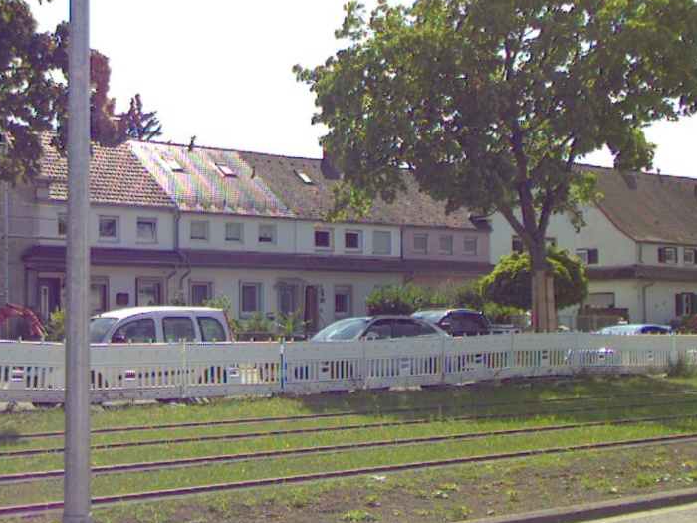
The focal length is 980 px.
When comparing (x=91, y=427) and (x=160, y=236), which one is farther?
(x=160, y=236)

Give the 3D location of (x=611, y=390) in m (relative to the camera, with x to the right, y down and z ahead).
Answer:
(4.84, 2.36, 20.36)

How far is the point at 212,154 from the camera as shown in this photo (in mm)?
45051

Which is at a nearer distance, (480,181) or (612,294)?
(480,181)

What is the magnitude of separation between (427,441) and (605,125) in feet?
57.2

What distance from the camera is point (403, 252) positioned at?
47989mm

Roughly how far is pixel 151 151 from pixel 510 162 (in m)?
20.9

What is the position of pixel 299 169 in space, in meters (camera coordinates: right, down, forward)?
(-2.47, -4.24, 47.72)

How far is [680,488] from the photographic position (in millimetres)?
9036

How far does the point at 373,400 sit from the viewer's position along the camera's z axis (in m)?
17.4

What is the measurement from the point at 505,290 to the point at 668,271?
25.2 metres

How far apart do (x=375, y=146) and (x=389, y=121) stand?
68cm

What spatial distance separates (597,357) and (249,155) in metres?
24.7

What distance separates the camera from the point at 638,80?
2472 cm

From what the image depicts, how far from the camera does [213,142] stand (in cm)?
4595

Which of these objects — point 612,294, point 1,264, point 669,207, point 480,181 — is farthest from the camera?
point 669,207

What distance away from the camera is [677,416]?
15476 millimetres

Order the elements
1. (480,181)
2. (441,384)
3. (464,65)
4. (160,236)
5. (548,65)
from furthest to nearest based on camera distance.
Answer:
(160,236) > (548,65) > (480,181) > (464,65) > (441,384)

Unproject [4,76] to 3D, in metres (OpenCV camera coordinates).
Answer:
(-5.97, -3.15, 16.43)

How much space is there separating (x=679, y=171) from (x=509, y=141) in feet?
166

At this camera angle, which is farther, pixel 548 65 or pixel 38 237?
pixel 38 237

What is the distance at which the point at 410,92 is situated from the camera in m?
22.1

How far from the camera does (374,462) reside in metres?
10.1
